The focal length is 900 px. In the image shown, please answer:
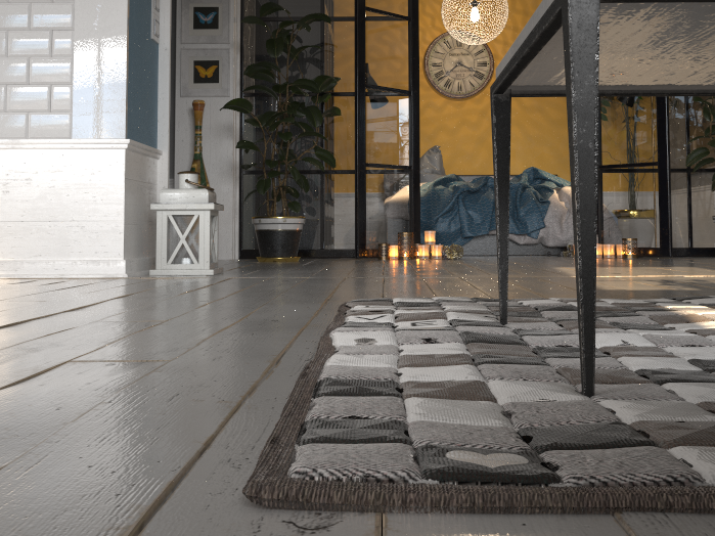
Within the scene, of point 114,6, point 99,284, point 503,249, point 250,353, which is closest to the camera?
point 250,353

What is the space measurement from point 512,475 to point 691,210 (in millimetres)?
6409

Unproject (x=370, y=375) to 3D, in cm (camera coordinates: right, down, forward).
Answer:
(2, 13, 110)

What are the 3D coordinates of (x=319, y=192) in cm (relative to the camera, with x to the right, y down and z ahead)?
(-28, -56, 668)

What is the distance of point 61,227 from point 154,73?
3.09 ft

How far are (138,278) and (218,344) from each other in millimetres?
2396

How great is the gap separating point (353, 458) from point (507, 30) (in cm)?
904

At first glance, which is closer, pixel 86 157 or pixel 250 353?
pixel 250 353

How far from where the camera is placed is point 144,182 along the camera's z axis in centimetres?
424

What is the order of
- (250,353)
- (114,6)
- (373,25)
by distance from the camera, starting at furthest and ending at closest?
(373,25), (114,6), (250,353)

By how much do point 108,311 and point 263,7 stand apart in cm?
438

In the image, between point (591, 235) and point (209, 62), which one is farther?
point (209, 62)

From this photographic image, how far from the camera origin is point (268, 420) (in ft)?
3.11

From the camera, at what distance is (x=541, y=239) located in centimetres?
705

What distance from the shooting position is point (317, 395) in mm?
995

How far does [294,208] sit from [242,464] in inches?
207

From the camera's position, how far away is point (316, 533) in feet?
1.97

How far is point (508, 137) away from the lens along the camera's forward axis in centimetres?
166

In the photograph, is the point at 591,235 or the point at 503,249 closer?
the point at 591,235

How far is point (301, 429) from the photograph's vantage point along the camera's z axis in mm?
844

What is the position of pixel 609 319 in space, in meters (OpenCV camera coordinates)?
(0.48, 0.10, 1.74)

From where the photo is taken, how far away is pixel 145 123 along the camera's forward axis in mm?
4241

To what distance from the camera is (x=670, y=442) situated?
76 cm
